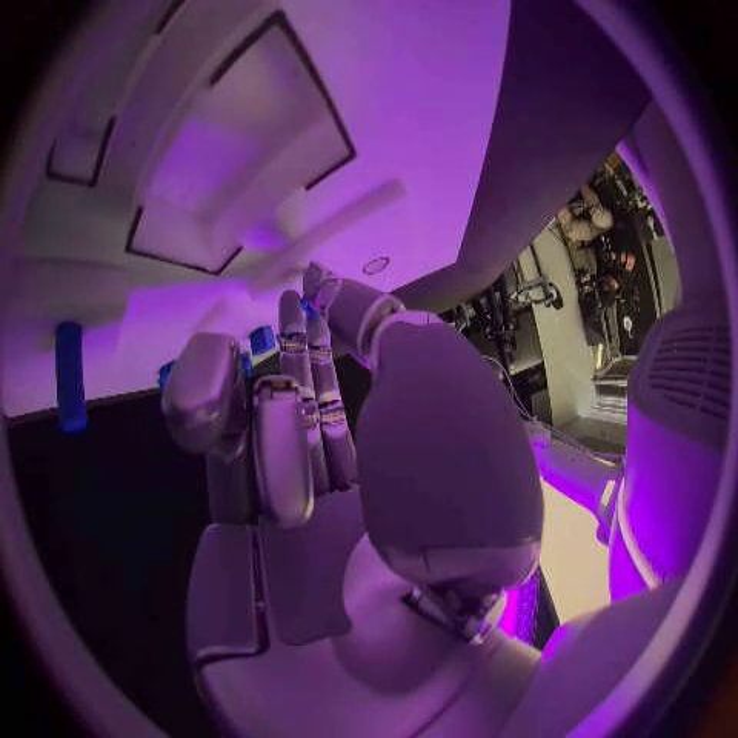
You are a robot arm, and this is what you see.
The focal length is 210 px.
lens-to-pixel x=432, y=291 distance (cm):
33.2
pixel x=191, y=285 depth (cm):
8.9
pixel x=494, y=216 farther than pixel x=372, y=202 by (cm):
5.6
